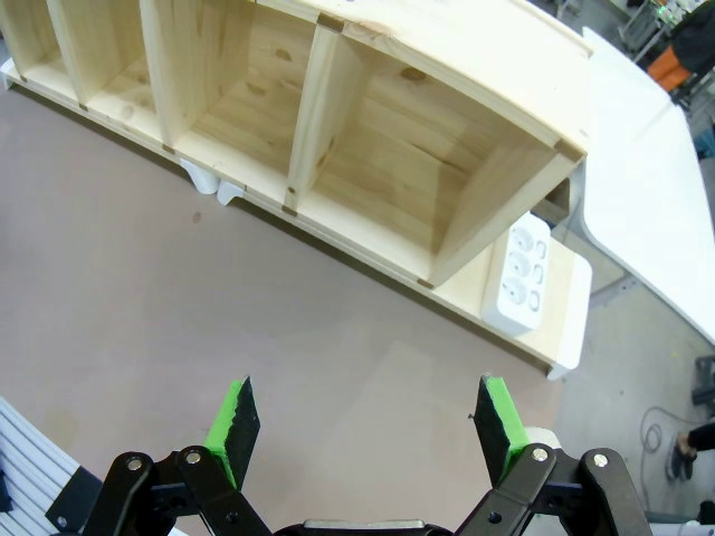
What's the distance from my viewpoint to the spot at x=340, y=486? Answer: 43.8 cm
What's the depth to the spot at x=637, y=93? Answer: 113.3 cm
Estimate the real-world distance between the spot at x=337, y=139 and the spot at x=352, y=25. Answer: 25.1 cm
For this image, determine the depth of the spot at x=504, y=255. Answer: 51.2 cm
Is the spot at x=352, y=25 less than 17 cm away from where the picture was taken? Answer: nope
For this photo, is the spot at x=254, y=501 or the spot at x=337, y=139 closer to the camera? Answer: the spot at x=254, y=501
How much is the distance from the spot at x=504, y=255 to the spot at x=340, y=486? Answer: 35.8 cm
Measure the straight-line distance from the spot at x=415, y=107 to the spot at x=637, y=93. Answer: 124.0 cm
